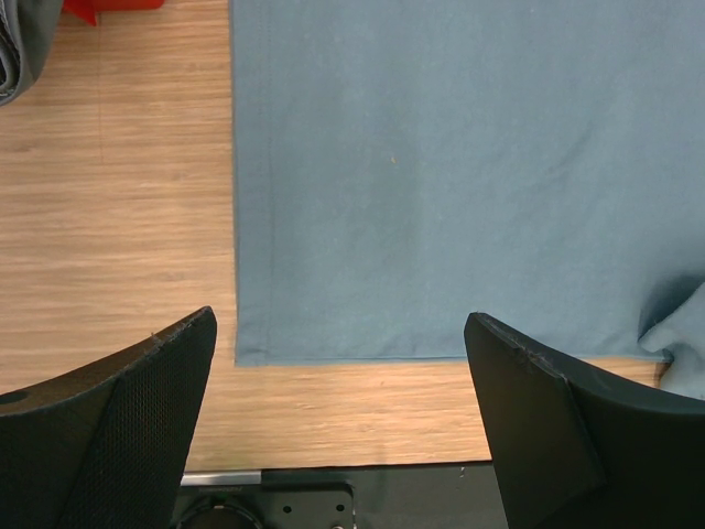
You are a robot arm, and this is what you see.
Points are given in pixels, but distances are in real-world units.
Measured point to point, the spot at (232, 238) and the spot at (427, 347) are 157 millimetres apart.
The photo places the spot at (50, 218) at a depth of 292 millimetres.
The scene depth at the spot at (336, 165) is 288 millimetres.
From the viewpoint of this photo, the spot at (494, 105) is 282 millimetres away.
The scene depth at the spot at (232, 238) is 296 millimetres.
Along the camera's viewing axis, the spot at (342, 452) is 327 millimetres out.
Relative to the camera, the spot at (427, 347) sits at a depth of 312 millimetres.
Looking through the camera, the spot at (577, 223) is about 296 millimetres away.
